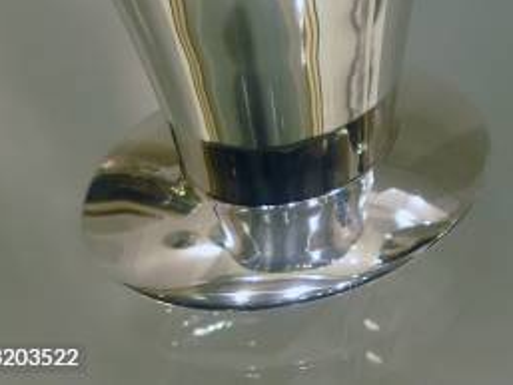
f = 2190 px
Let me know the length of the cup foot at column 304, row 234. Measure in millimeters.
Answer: About 75 mm
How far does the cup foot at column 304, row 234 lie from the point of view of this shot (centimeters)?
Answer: About 41.1 cm
